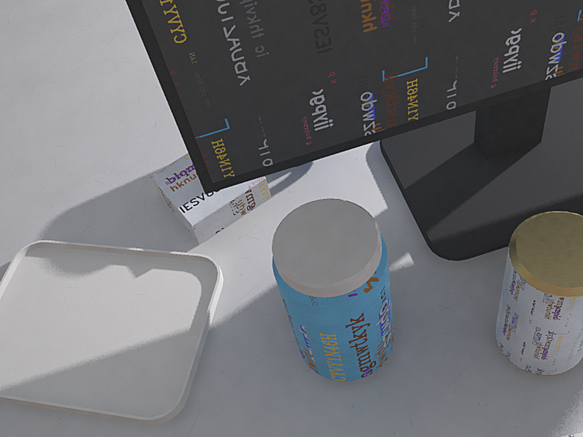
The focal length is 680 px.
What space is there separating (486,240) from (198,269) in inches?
9.99

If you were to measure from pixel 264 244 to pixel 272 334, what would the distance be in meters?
0.09

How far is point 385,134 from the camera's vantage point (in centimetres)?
55.1

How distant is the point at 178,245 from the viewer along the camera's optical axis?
25.04 inches

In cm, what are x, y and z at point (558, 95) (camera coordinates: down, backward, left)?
(-12.1, -66.0, -26.1)

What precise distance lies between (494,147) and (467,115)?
2.42 inches

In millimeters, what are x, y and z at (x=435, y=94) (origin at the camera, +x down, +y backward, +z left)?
(-98, -531, -113)

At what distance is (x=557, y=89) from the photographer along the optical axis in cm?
66.5

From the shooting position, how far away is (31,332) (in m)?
0.60

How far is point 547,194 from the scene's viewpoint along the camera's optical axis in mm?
591

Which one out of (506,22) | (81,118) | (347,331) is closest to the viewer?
(347,331)

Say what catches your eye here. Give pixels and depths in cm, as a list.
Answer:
- tray (105, 328): 58.9 cm
- jar (335, 287): 41.9 cm
- box (208, 207): 62.0 cm
- can (544, 295): 41.9 cm

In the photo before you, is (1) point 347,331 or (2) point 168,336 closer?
(1) point 347,331

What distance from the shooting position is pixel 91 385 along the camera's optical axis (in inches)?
21.94

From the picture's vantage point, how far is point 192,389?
544 millimetres

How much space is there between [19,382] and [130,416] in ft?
0.38

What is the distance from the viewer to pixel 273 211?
0.64 m

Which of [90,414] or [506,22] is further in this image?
[90,414]
